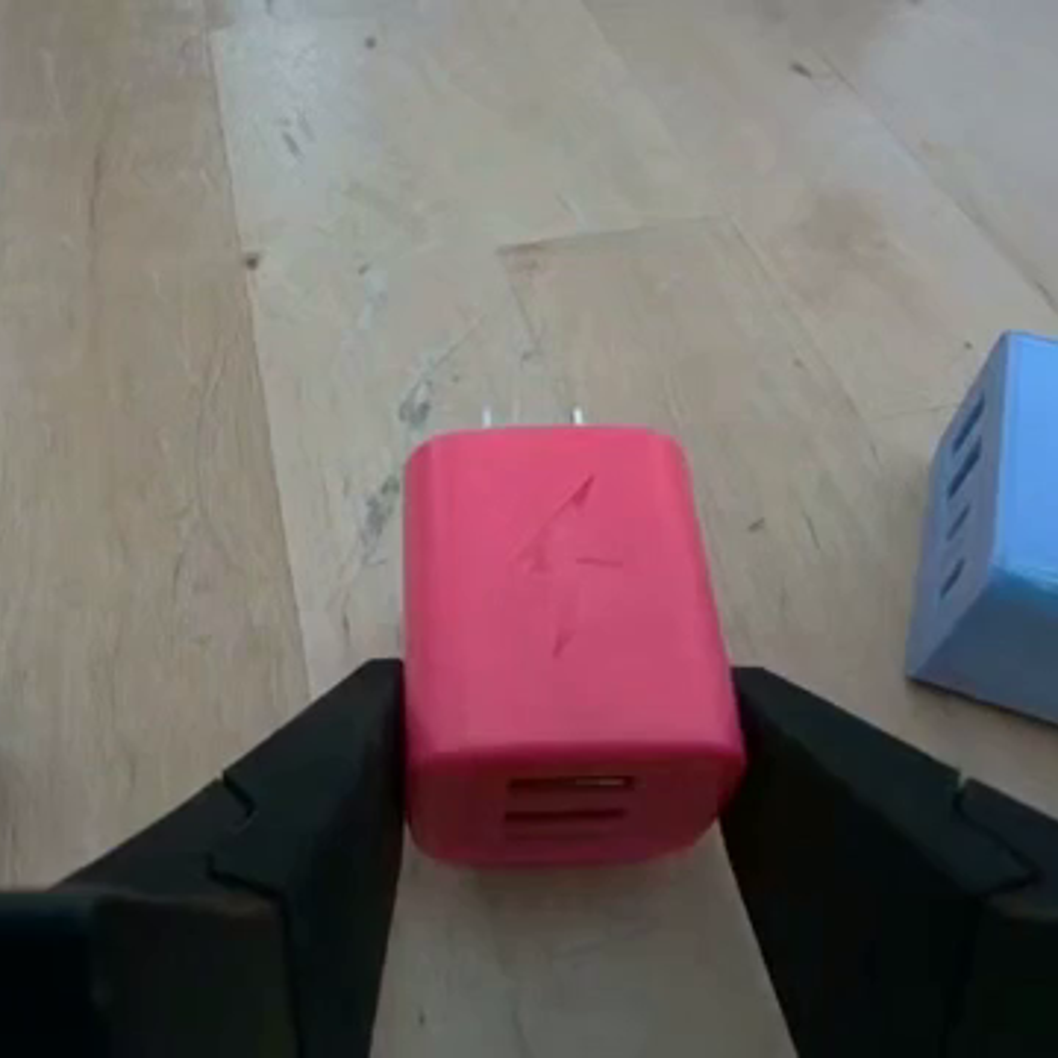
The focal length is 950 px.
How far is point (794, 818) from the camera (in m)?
0.082
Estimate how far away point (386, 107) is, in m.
0.208
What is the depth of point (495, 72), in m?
0.218
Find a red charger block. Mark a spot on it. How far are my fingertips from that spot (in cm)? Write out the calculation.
Where the fingertips would meet: pixel (555, 697), depth ≈ 10.9 cm
Red charger block: pixel (571, 715), depth ≈ 8.3 cm
Ahead = object depth - fingertip depth = 8.3 - 10.9 = -2.6 cm
Right of the fingertips ≈ -0.1 cm
Down from the fingertips ≈ -0.3 cm
Distance = sqrt(ahead^2 + right^2 + down^2) = sqrt((-2.6)^2 + (-0.1)^2 + (-0.3)^2) = 2.6 cm
